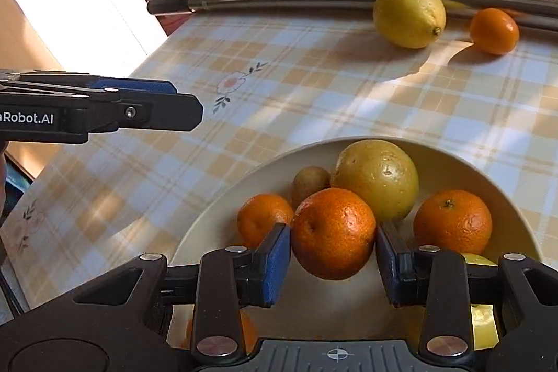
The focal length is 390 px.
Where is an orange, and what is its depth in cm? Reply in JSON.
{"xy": [331, 233], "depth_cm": 12.6}
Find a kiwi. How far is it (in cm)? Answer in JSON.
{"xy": [311, 179], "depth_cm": 21.3}
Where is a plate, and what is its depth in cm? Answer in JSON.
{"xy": [311, 309], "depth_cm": 19.0}
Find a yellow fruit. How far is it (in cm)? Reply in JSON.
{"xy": [410, 14], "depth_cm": 28.0}
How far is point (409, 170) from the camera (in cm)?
19.1
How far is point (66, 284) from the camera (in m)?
0.249
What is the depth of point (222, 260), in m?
0.089
